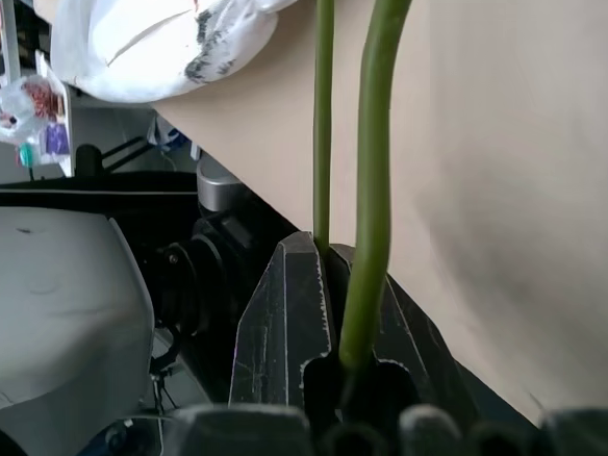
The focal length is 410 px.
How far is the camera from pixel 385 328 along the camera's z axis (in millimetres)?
64

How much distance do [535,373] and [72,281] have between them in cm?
26.5

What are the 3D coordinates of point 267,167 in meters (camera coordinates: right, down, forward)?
(-0.016, -0.026, 0.175)

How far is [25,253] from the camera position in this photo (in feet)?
0.875

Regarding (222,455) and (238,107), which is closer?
(222,455)

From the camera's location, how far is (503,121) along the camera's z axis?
0.103 m

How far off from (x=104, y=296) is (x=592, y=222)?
0.880 feet

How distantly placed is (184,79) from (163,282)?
0.201 metres

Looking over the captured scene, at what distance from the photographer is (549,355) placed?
0.104 m

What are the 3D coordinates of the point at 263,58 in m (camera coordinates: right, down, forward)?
(-0.016, -0.066, 0.160)

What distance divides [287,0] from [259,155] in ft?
0.202

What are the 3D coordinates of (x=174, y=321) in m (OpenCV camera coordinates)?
(-0.111, 0.080, 0.351)

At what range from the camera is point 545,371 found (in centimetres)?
10.5

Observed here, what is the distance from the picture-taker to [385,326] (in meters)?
0.065

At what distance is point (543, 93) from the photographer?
0.312ft

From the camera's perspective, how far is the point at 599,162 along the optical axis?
8.9cm

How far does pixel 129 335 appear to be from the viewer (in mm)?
271

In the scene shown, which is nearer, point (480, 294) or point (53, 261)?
point (480, 294)

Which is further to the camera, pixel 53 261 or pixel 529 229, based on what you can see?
pixel 53 261

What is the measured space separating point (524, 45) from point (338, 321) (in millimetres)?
79

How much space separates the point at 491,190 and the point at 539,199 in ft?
0.038

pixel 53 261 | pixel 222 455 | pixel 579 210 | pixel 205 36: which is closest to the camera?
pixel 222 455

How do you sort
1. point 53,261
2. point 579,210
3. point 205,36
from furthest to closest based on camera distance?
1. point 53,261
2. point 205,36
3. point 579,210
